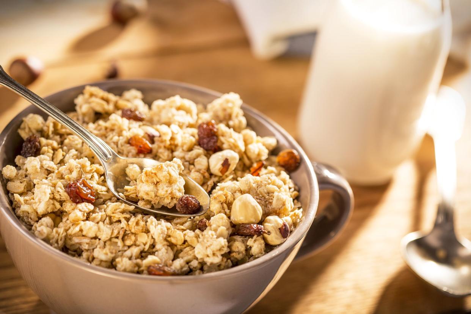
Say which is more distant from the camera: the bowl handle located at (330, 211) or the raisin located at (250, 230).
bowl handle
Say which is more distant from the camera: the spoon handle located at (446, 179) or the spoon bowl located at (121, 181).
spoon handle
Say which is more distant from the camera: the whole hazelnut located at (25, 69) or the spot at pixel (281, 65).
spot at pixel (281, 65)
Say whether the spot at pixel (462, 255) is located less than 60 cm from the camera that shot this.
Yep
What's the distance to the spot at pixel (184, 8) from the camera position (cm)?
52.7
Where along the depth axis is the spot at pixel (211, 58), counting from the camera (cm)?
48.3
